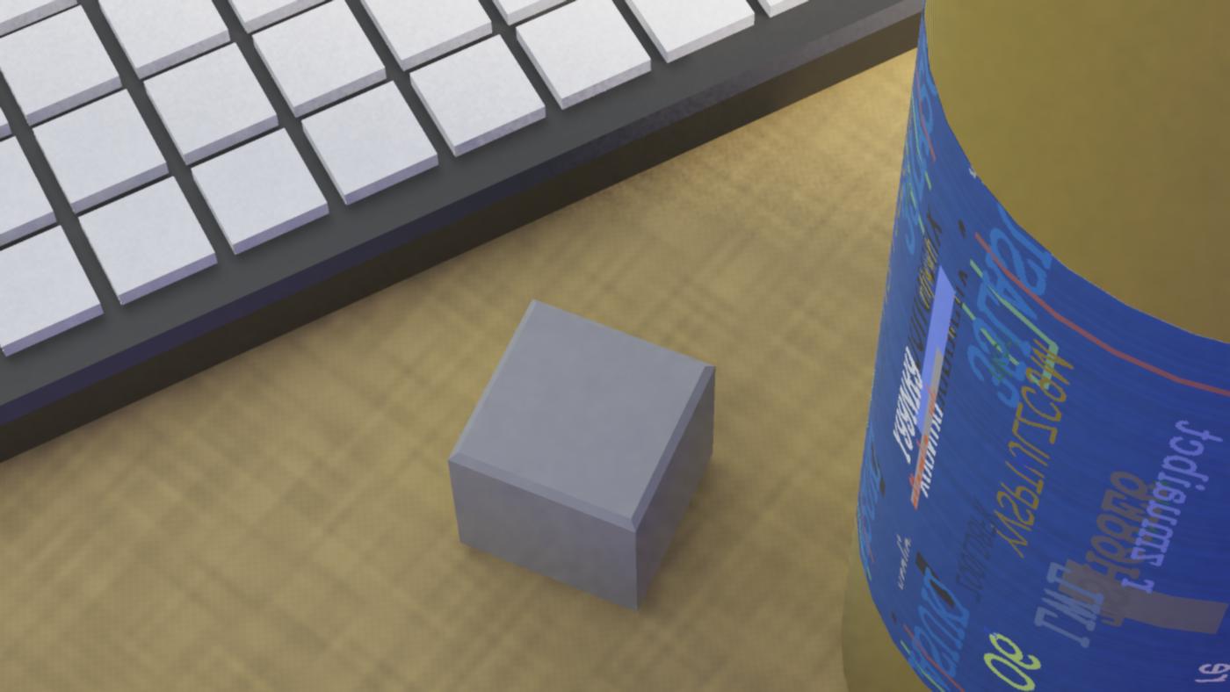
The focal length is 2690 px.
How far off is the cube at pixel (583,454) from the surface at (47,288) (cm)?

Roughly 9.1 cm

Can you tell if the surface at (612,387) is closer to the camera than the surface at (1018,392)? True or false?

False

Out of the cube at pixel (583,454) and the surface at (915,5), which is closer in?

The cube at pixel (583,454)

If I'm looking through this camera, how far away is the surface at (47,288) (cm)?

Roughly 41.0 cm

